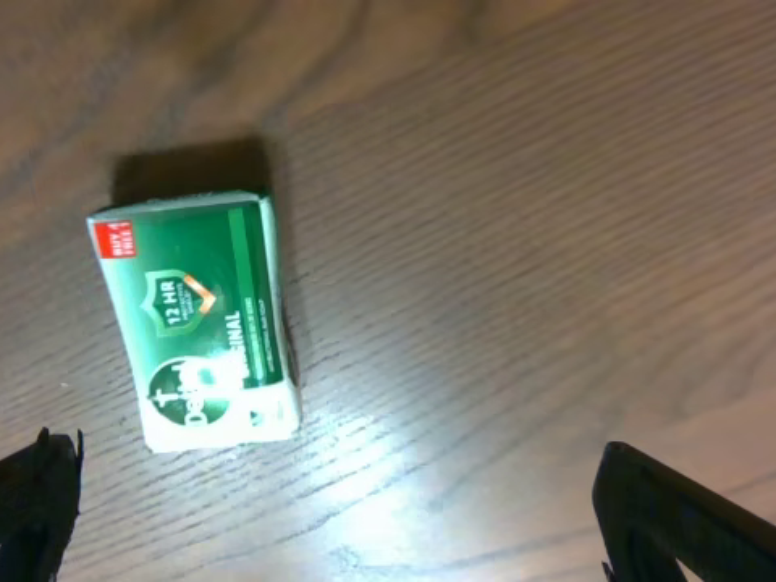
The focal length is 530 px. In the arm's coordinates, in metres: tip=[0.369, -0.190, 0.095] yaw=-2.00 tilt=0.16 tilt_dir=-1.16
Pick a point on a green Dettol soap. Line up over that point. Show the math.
Green Dettol soap: pixel (186, 251)
Going straight down, the gripper lands at: (305, 296)
Error right in the image ~ -0.036 m
Error up in the image ~ 0.024 m
Image right, in the arm's axes = (cos(yaw), sin(yaw)) = (cos(-2.00), sin(-2.00)) = (-0.416, -0.909)
Image up, in the arm's axes = (-sin(yaw), cos(yaw)) = (0.909, -0.416)
Move = error right * image right + error up * image up = -0.036 * (-0.416, -0.909) + 0.024 * (0.909, -0.416) = (0.037, 0.023) m
New position = tip + move = (0.369, -0.190) + (0.037, 0.023) = (0.406, -0.167) m
Distance to move = sqrt(0.037**2 + 0.023**2) = 0.044 m
Lined up already (within 0.02 m)? 0.044 >= 0.02, so no
